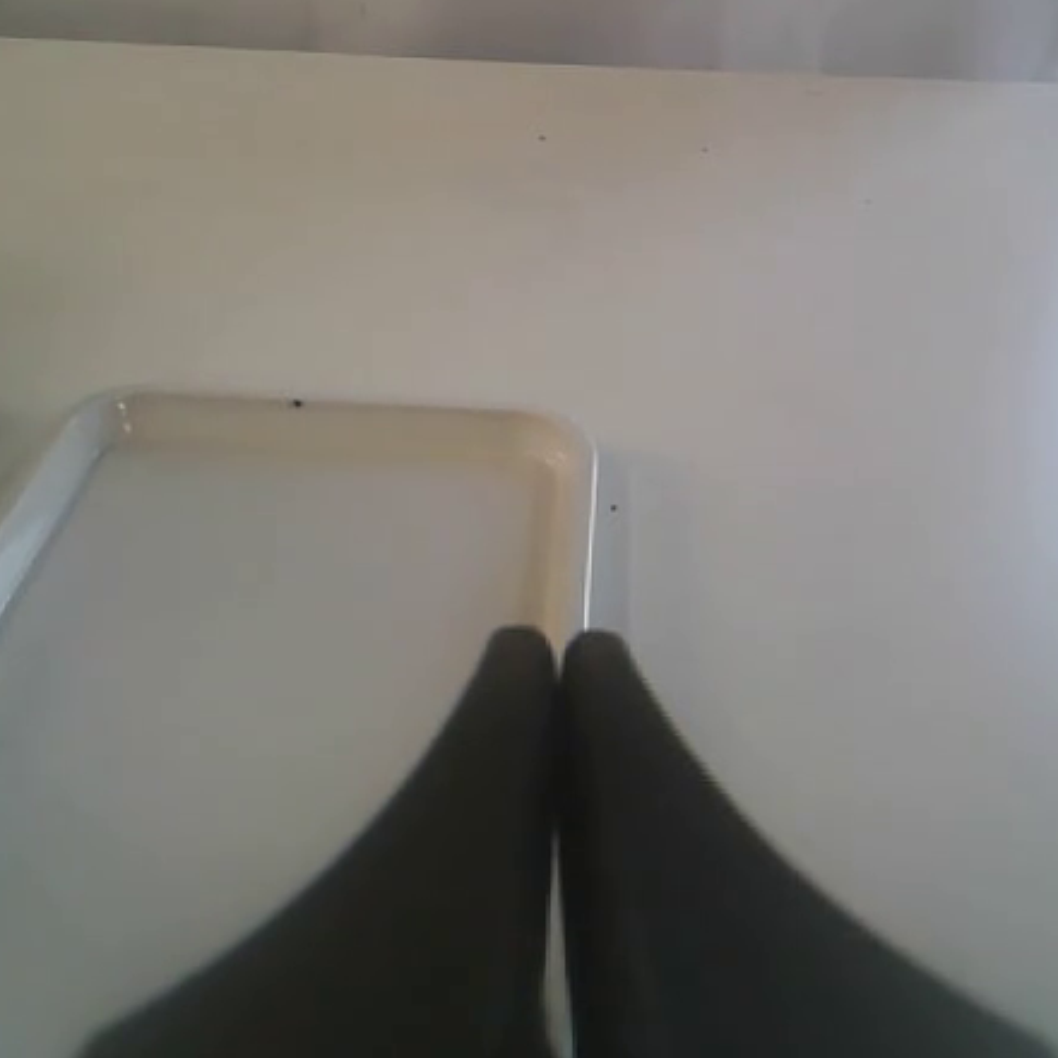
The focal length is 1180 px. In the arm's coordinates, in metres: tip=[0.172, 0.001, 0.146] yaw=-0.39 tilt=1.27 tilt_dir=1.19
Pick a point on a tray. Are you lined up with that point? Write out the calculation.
Tray: at (333, 424)
Spot straight below the gripper: below the picture
Error right in the picture ≈ -0.074 m
Error up in the picture ≈ 0.256 m
Picture right, in the arm's axes = (cos(yaw), sin(yaw)) = (cos(-0.39), sin(-0.39)) = (0.925, -0.380)
Picture up, in the arm's axes = (-sin(yaw), cos(yaw)) = (0.380, 0.925)
Move = error right × picture right + error up × picture up = -0.074 × (0.925, -0.380) + 0.256 × (0.380, 0.925) = (0.029, 0.265) m
Goal = tip + move = (0.172, 0.001) + (0.029, 0.265) = (0.201, 0.266) m
Distance to move = √(0.029² + 0.265²) = 0.267 m
Lined up (within 0.02 m)? 0.267 ≥ 0.02, so no
